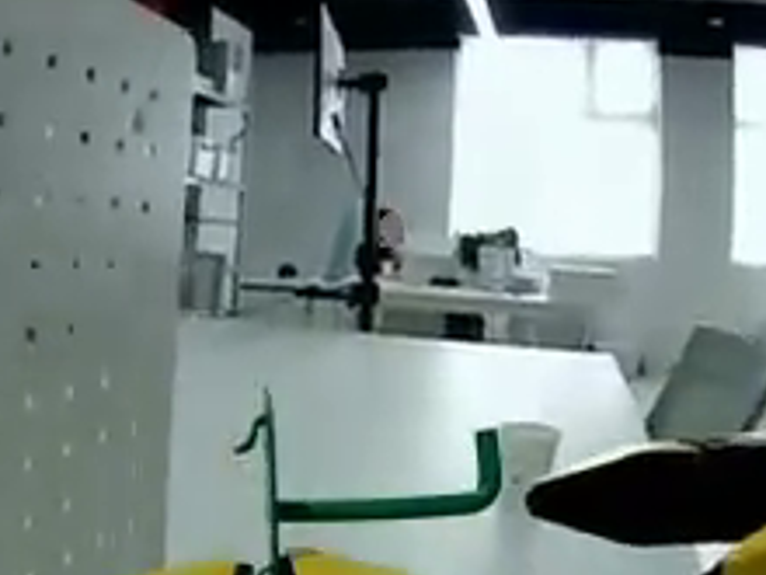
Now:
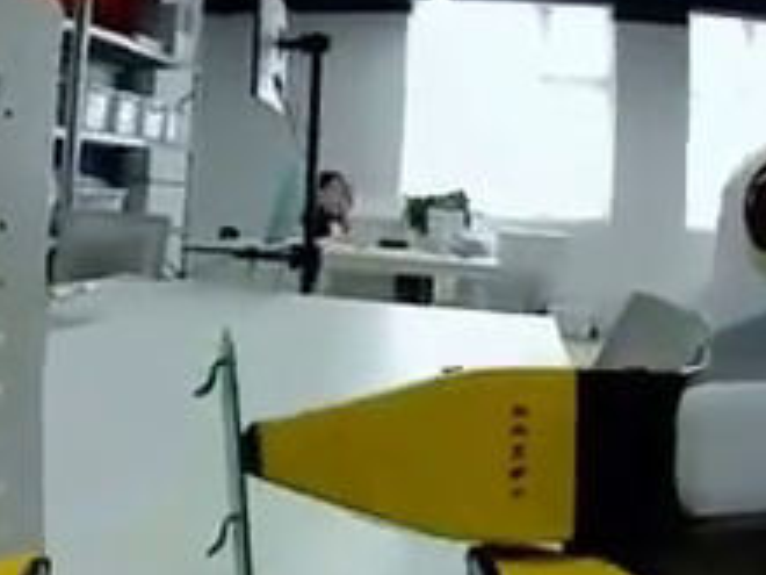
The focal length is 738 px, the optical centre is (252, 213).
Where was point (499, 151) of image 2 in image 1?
[547, 188]
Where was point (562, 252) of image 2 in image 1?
[610, 289]
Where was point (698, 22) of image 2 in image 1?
[742, 54]
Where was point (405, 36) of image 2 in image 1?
[454, 73]
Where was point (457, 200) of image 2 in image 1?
[507, 237]
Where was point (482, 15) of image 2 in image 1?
[530, 52]
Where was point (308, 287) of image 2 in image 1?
[366, 325]
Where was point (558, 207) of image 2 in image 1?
[605, 243]
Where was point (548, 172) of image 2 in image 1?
[595, 208]
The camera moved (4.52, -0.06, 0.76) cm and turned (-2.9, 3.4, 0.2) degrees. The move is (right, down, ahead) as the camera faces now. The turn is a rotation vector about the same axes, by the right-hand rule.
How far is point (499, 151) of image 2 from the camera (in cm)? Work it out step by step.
Same point in image 1: (547, 188)
Lens distortion: too large to triangulate
Depth by eye ≈ 520.3 cm
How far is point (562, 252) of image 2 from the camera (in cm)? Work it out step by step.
Same point in image 1: (610, 289)
Lens distortion: too large to triangulate
Depth by eye ≈ 494.1 cm
